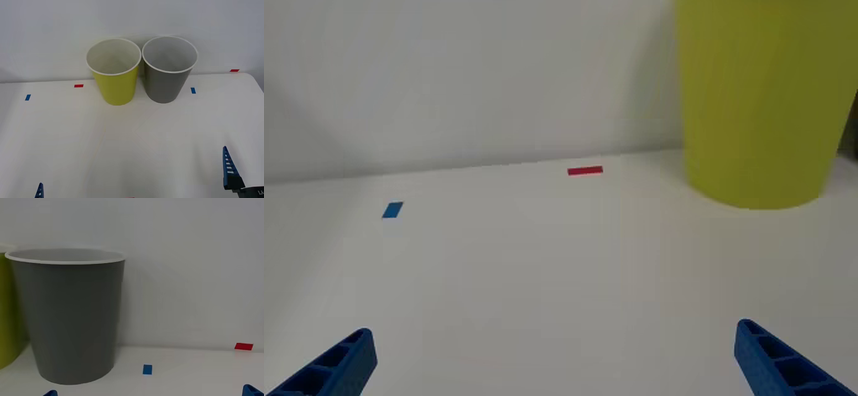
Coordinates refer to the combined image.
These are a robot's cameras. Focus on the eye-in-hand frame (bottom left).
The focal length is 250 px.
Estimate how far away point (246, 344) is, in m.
0.631
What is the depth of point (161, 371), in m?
0.523
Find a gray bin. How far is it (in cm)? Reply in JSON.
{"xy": [71, 316], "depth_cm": 40.2}
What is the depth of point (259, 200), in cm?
50.4
